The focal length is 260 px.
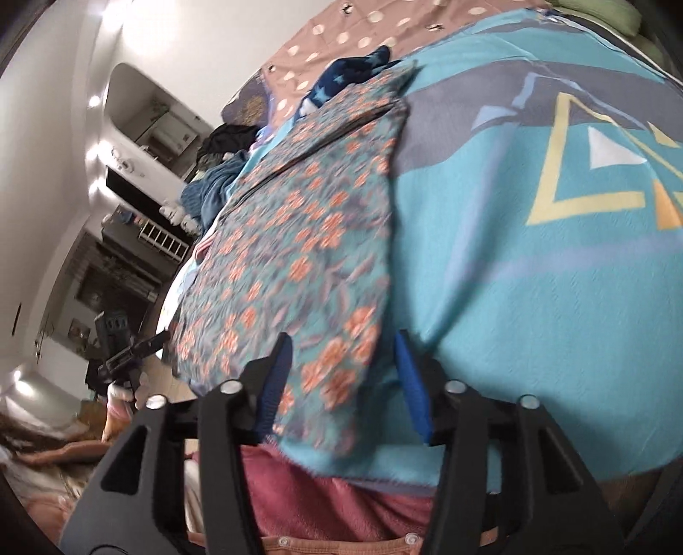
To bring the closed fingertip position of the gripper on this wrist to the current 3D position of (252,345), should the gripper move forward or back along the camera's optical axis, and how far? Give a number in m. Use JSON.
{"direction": "forward", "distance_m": 0.058}

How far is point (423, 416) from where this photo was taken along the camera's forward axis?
0.228 ft

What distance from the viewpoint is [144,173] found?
2.573 m

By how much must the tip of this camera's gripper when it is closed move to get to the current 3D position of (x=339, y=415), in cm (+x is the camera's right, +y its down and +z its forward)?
(-0.3, 3.4, -1.5)

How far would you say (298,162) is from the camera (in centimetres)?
37.7

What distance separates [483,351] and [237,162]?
1.351m

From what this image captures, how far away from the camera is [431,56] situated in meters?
0.314

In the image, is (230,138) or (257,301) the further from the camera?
(230,138)

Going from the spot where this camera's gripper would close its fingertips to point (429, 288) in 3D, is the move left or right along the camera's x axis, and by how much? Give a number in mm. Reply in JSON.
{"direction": "right", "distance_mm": 42}

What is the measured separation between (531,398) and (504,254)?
67mm

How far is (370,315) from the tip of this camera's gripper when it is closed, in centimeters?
2.0

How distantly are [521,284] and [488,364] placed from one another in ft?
0.119

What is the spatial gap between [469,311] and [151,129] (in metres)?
4.679

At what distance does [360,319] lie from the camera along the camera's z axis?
138 mm

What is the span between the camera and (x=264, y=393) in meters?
0.076

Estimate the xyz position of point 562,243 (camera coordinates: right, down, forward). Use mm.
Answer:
(97, -12, 85)

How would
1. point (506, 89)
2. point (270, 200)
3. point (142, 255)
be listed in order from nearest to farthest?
point (506, 89) → point (270, 200) → point (142, 255)

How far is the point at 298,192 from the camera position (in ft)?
0.985

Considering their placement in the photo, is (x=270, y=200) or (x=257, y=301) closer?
(x=257, y=301)

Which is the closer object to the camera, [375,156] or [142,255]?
[375,156]

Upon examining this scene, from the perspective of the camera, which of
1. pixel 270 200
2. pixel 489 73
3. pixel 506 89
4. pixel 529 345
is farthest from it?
pixel 270 200

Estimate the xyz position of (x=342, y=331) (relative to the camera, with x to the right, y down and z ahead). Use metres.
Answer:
(0.000, 0.033, 0.140)

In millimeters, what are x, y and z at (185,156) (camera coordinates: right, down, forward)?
(-2499, -1816, 3357)

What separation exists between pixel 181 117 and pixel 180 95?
2126 millimetres

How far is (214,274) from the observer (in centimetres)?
35.7

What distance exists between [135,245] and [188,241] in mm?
1040

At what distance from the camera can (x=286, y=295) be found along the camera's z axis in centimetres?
19.2
